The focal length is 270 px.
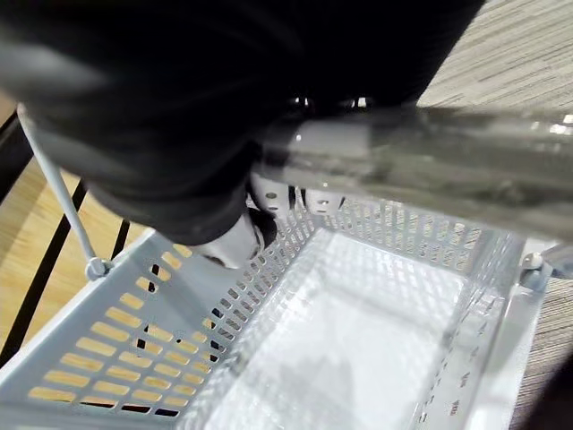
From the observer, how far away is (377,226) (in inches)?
13.29

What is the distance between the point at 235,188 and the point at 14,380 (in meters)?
0.195

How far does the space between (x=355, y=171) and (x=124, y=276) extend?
197mm

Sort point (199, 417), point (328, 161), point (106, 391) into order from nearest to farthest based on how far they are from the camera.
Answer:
point (328, 161) → point (106, 391) → point (199, 417)

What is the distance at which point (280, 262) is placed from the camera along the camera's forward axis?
1.182ft

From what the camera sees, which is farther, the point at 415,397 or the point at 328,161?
the point at 415,397

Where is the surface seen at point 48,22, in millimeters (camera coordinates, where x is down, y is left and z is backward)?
(-28, 32, -37)

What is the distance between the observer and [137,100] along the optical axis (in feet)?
0.150

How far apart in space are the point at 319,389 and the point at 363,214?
205 millimetres

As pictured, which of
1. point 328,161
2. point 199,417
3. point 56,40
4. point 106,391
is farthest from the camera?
point 199,417

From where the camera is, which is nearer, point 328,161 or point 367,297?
point 328,161

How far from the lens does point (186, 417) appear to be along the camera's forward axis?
0.289 meters

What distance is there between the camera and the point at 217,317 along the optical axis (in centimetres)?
29.3

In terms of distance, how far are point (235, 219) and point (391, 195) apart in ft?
0.150

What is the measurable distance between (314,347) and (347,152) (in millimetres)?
294

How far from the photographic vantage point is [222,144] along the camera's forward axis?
60mm

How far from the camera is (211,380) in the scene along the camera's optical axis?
1.020 ft

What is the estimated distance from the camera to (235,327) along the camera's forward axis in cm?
33.4

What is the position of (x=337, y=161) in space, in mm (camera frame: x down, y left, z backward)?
(-15, -14, -63)

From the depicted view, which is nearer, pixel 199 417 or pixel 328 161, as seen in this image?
pixel 328 161

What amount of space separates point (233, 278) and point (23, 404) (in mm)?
177

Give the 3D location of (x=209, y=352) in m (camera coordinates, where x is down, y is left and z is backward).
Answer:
(0.140, 0.078, -0.298)

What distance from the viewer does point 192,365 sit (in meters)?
0.281
